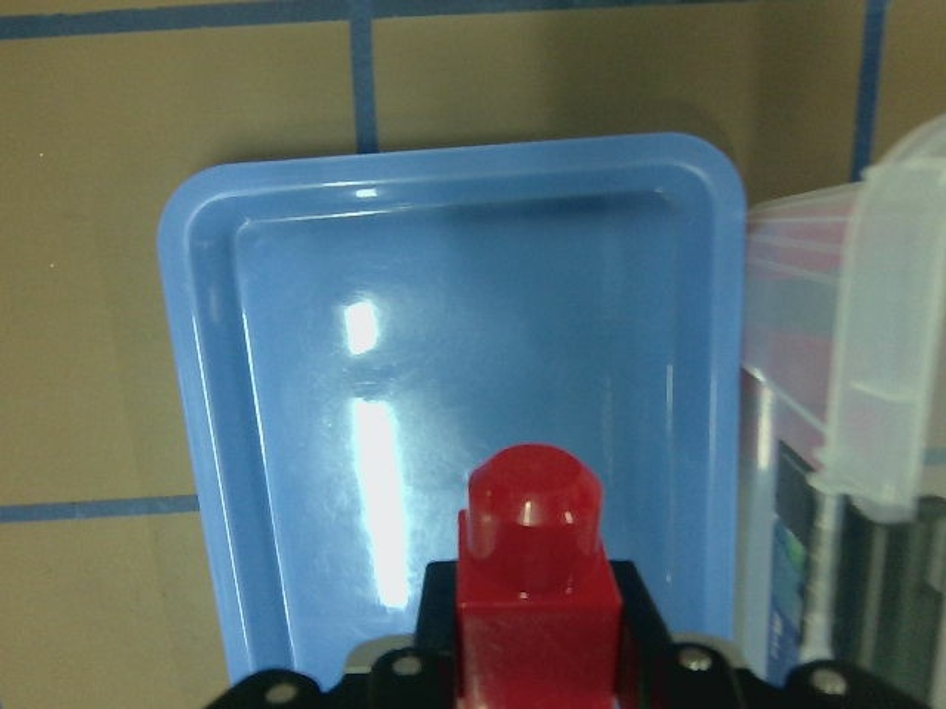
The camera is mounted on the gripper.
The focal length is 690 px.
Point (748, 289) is 0.03 metres above the table.
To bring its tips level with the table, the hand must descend 0.20 metres.
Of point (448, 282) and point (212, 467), point (448, 282) is lower.
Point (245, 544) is 0.02 metres above the table.
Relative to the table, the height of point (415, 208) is 0.00 metres.
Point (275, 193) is 0.02 metres above the table.
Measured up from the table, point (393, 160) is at 0.02 metres.
